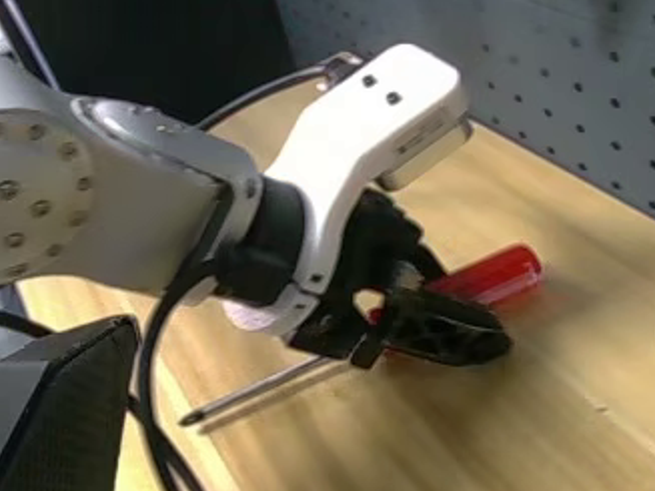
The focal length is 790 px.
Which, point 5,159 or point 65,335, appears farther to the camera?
point 5,159

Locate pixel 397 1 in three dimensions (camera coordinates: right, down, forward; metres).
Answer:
(0.044, -0.152, 0.496)

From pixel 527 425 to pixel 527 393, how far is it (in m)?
0.016

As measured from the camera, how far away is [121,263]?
254mm

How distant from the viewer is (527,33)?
0.395 meters

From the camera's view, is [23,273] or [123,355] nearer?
[123,355]

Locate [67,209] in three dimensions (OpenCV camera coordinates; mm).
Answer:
(-76, -11, 230)

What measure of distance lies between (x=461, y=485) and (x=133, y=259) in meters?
0.155

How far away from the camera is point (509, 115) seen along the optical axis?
0.447m

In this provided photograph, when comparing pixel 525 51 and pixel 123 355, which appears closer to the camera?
pixel 123 355

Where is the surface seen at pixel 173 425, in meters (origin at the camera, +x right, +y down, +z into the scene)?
(-0.071, 0.084, 0.362)

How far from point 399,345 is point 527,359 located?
0.059 metres

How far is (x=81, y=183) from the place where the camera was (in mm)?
231

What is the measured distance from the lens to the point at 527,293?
373 millimetres

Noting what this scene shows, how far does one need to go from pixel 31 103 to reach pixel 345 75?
5.59 inches

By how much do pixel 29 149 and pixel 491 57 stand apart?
0.947 feet

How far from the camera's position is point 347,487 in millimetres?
320

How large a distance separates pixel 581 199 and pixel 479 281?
0.088 metres

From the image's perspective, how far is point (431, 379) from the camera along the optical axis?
34.9cm

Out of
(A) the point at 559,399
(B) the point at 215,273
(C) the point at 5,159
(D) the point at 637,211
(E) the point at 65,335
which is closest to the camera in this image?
(E) the point at 65,335

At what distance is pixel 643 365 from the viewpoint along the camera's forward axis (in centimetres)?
32.7

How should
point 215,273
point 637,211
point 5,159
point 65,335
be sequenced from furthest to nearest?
point 637,211
point 215,273
point 5,159
point 65,335

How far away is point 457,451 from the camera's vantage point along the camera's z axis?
319 millimetres
